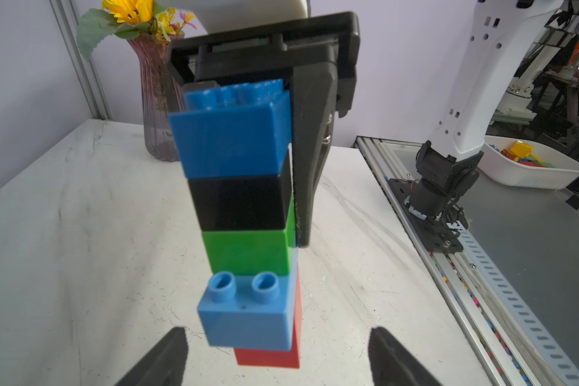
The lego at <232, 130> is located 0.078 meters from the end effector's fingertips.
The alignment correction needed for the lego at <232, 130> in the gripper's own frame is 0.015 meters left and 0.075 meters up.
